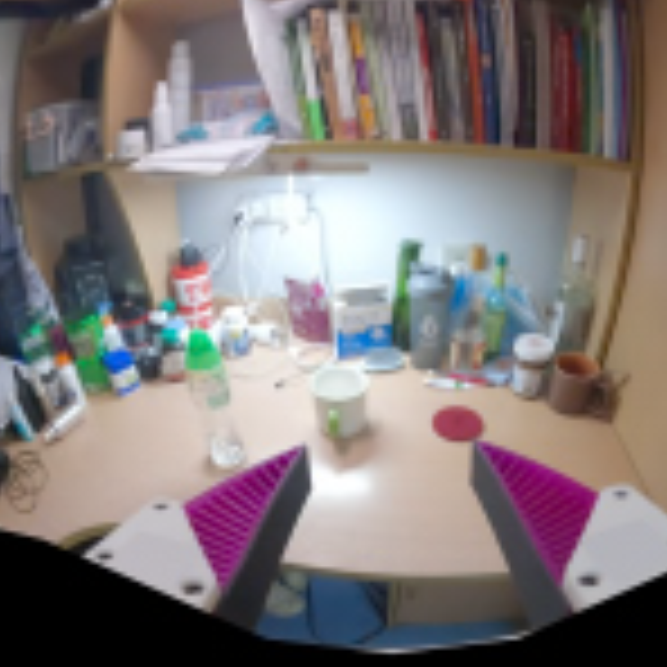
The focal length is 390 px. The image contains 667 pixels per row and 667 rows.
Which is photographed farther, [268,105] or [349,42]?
[268,105]

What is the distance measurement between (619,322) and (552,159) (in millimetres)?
335

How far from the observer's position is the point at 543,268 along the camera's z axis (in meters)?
0.958

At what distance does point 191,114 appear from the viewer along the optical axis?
0.776 metres

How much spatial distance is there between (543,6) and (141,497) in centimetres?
99.1

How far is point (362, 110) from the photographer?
0.558 metres

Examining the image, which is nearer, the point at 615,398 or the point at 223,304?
the point at 615,398

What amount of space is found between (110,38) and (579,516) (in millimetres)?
935

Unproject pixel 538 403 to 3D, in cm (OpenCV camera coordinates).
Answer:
(39.5, 14.6, 69.2)

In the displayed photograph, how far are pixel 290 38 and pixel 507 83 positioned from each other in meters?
0.377

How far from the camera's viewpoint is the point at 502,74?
45.5 cm

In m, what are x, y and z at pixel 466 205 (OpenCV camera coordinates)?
(0.332, -0.324, 0.921)

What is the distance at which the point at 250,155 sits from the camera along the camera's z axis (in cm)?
54.3

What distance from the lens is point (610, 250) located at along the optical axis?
0.584 m

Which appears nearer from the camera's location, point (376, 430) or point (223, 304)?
point (376, 430)

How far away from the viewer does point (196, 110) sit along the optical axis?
0.775 metres

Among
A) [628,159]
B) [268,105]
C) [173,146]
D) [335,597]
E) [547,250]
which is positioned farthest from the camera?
[335,597]

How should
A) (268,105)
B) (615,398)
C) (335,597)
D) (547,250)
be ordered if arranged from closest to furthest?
(615,398) < (268,105) < (547,250) < (335,597)

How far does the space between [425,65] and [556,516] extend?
63.7 centimetres

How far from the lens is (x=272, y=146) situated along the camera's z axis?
57.7 cm

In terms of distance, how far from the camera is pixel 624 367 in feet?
1.884

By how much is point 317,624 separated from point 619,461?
957mm

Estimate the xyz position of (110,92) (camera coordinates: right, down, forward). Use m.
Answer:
(-0.474, -0.455, 0.577)
